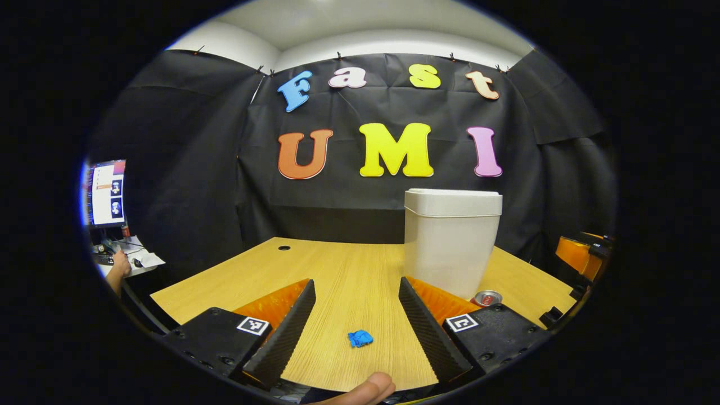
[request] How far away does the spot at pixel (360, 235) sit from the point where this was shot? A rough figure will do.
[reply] Around 32 inches.
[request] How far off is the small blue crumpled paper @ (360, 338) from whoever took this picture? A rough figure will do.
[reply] Around 9 inches.
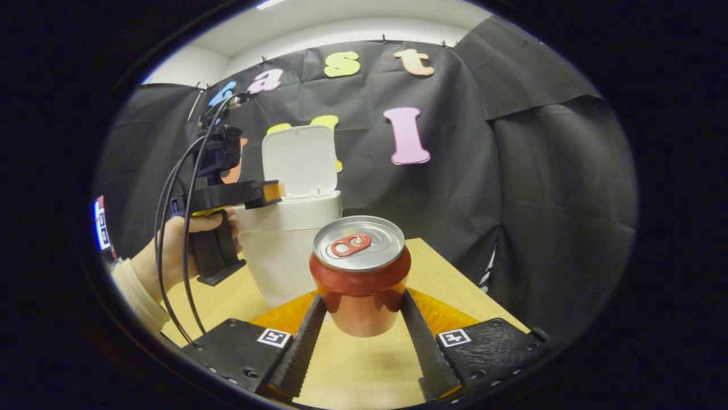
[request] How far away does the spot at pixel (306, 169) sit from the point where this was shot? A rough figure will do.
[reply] Around 17 inches.
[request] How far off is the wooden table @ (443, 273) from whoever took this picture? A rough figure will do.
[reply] Around 18 inches.
